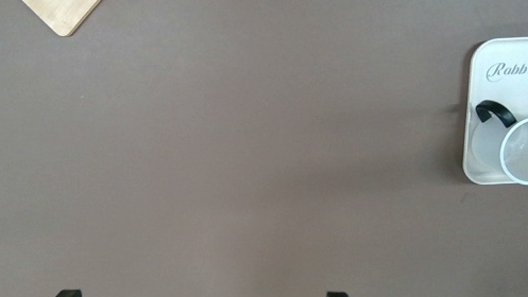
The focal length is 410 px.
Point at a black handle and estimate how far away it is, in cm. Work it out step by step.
Pixel: (484, 107)
Edge pixels: (475, 109), (514, 117)
Span in pixels = √((514 - 475)² + (117 - 109)²) = 40 px
True span ≈ 5.8 cm
Depth = focal length · true span / span in pixels = 410 · 5.8 / 40 = 59.5 cm
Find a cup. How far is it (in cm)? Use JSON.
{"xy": [527, 149], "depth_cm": 61.7}
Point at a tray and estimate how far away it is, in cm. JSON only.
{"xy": [517, 72], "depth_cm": 61.1}
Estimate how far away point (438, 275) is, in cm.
68.8
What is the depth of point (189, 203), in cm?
67.2
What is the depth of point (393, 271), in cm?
68.8
